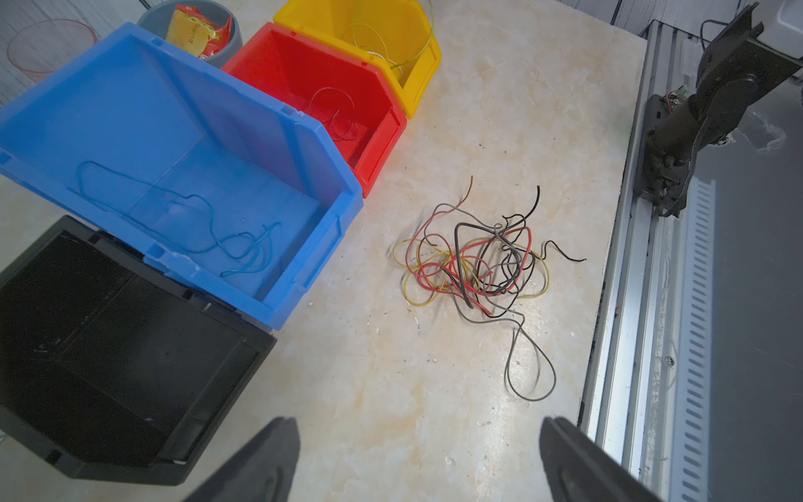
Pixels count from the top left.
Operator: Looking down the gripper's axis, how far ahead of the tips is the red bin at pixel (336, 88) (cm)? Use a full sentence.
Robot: The approach-axis offset between the TCP and the red bin at pixel (336, 88) is 33.1 cm.
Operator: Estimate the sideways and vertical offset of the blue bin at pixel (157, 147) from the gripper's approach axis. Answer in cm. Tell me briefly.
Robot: You'd move 27.1 cm to the left and 5.8 cm up.
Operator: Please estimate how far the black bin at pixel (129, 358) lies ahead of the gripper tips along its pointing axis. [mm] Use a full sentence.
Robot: Along the gripper's pointing direction, the black bin at pixel (129, 358) lies ahead of the fingertips by 132 mm.
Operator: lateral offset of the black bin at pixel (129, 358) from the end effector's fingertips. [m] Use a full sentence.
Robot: The lateral move that lines the hand up with the black bin at pixel (129, 358) is 0.259 m to the left.
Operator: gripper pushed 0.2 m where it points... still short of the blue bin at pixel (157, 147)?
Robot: Yes.
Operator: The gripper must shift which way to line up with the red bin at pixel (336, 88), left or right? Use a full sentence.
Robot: The red bin at pixel (336, 88) lies to the gripper's left.
